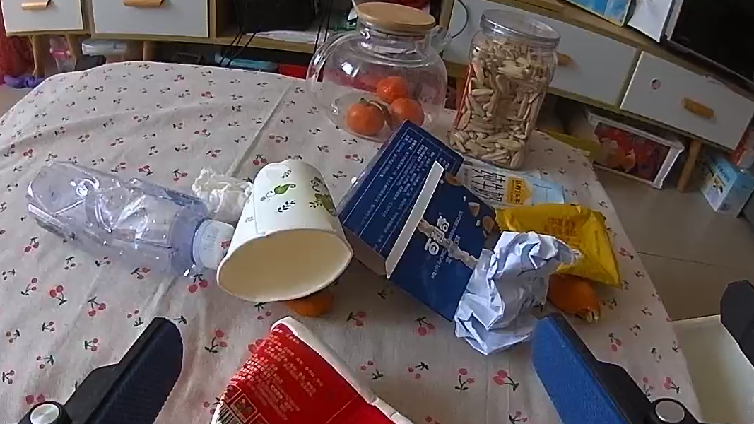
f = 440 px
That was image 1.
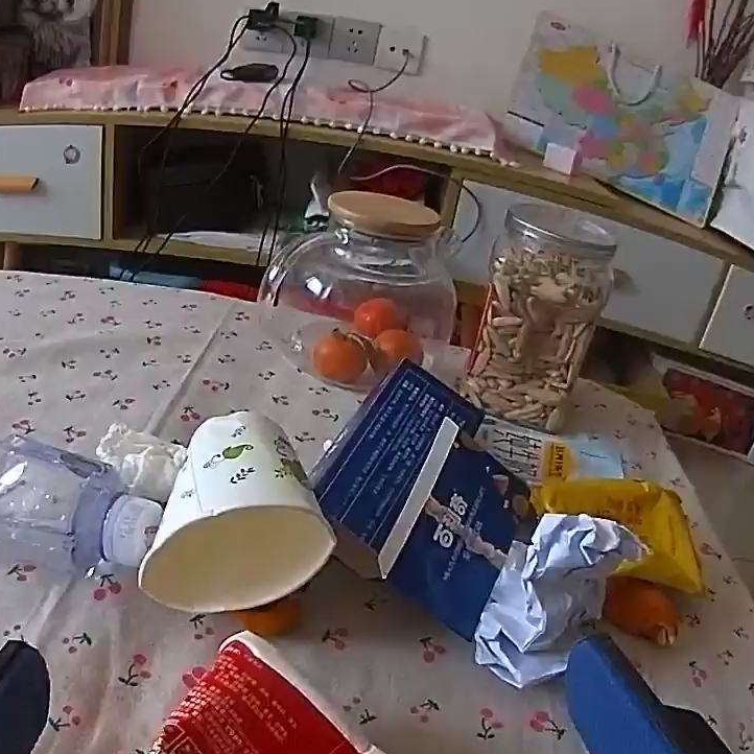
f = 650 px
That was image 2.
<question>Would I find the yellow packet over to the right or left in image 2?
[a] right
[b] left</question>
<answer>[a]</answer>
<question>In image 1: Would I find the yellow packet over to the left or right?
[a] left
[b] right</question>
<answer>[b]</answer>
